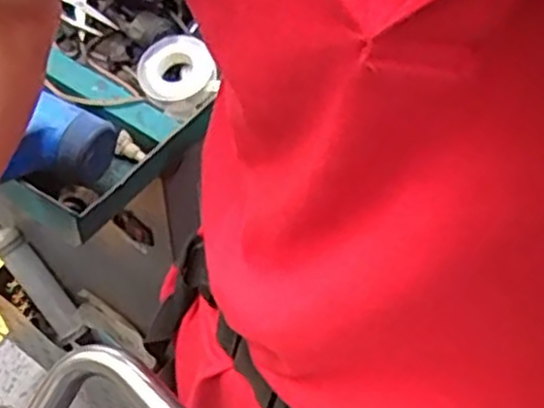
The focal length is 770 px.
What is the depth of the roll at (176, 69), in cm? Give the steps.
Endpoints: (136, 70), (216, 70)
Physical size ~ 7.9 cm
Apparent size = 216 - 136 = 80 px
Distance = focal length * physical size / apparent size = 770 * 7.9 / 80 = 76.0 cm
